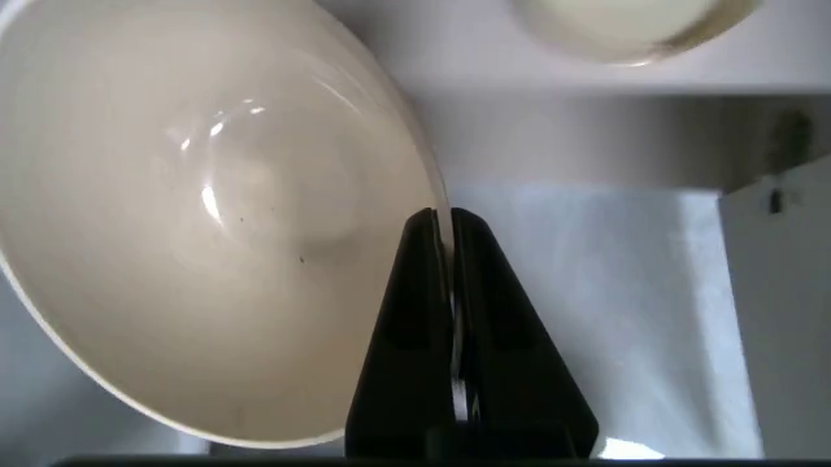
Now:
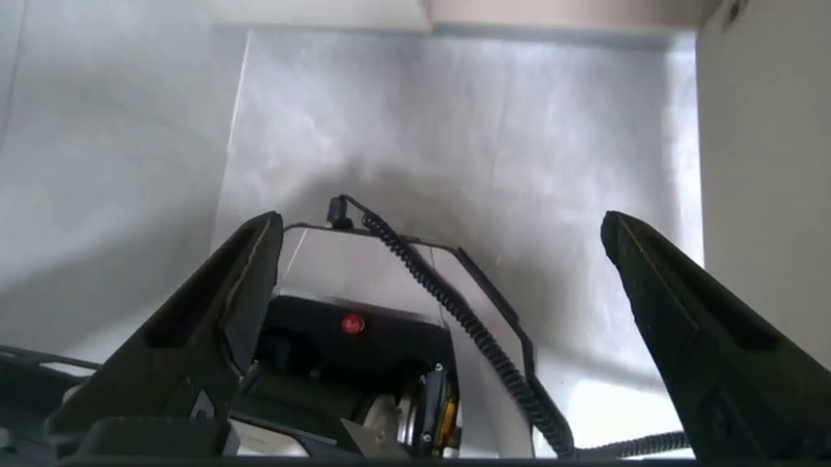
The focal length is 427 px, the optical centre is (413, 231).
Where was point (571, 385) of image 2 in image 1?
out of view
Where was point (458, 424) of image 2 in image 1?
out of view
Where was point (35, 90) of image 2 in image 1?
out of view
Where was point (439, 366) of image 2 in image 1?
out of view
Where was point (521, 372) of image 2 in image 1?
out of view
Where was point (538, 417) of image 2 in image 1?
out of view
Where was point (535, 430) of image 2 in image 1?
out of view
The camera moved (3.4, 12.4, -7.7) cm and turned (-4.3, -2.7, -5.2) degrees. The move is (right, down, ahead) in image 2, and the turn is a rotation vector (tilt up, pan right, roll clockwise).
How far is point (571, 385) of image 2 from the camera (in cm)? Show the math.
In image 1: out of view, so can't triangulate
Estimated depth: about 71.4 cm
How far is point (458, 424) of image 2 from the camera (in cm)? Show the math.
In image 1: out of view, so can't triangulate
Estimated depth: about 52.2 cm
